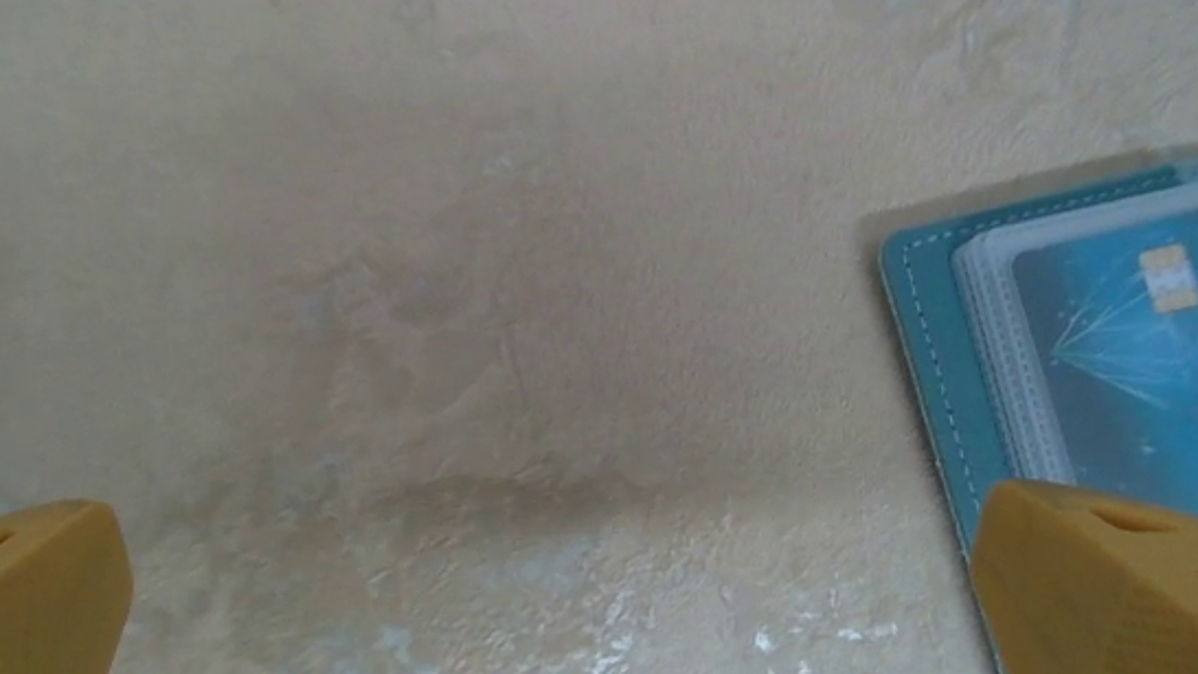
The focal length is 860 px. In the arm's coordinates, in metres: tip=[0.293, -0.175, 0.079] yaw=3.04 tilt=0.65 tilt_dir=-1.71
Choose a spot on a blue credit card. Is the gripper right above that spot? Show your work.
Blue credit card: pixel (1135, 308)
Where the gripper would land: (528, 471)
Gap right in the picture ≈ 0.106 m
Gap up in the picture ≈ 0.030 m
Picture right, in the arm's axes = (cos(yaw), sin(yaw)) = (cos(3.04), sin(3.04)) = (-0.995, 0.101)
Picture up, in the arm's axes = (-sin(yaw), cos(yaw)) = (-0.101, -0.995)
Move = gap right × picture right + gap up × picture up = 0.106 × (-0.995, 0.101) + 0.030 × (-0.101, -0.995) = (-0.108, -0.019) m
Goal = tip + move = (0.293, -0.175) + (-0.108, -0.019) = (0.185, -0.194) m
Length of the move = √((-0.108)² + (-0.019)²) = 0.110 m
Lined up (within 0.02 m)? 0.110 ≥ 0.02, so no
